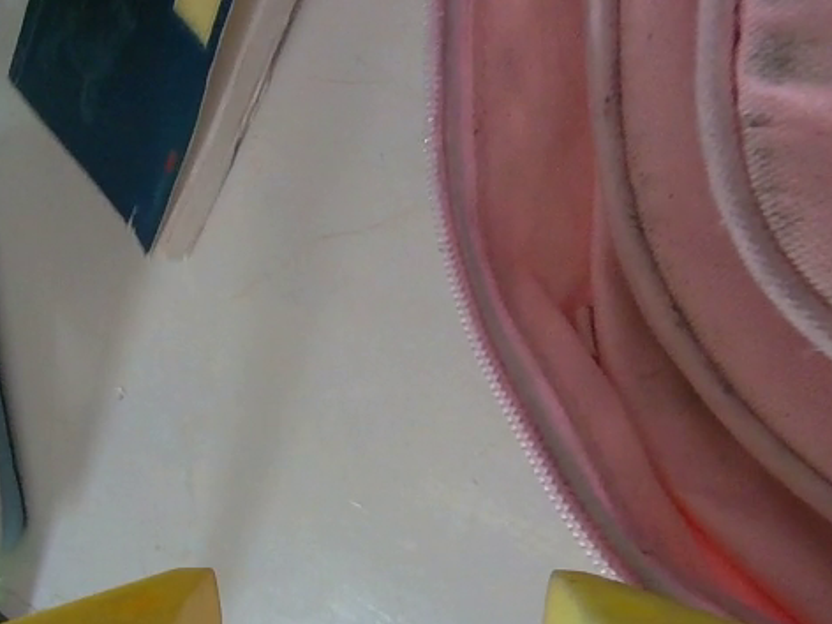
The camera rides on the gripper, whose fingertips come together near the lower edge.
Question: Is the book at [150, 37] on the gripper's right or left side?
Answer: Left.

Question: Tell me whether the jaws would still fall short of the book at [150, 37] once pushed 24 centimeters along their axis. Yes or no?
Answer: No.

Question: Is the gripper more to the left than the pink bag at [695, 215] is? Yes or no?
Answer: Yes.

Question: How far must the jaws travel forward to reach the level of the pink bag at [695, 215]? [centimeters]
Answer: 4 centimeters.

